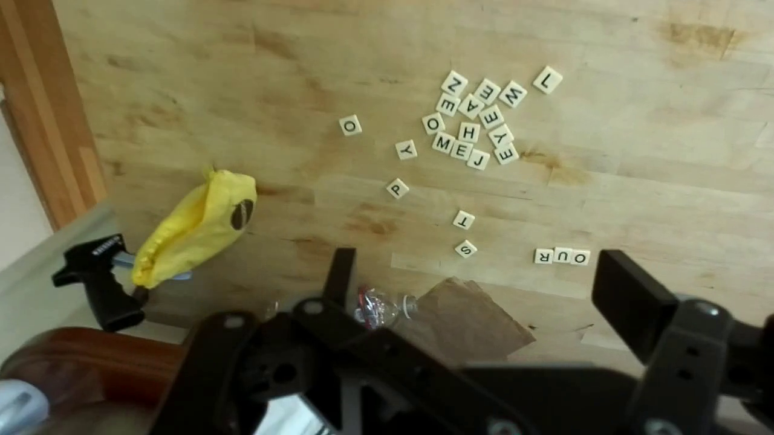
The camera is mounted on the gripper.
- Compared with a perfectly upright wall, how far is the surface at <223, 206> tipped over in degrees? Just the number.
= 33
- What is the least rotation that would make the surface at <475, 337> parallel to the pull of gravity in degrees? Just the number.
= 69
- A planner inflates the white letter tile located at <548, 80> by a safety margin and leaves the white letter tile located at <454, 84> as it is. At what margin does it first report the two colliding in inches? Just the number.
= 2
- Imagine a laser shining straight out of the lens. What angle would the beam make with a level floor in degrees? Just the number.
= 56
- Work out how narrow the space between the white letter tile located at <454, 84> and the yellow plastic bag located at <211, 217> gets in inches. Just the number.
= 9
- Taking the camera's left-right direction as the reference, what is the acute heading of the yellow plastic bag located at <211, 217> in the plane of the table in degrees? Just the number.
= 45
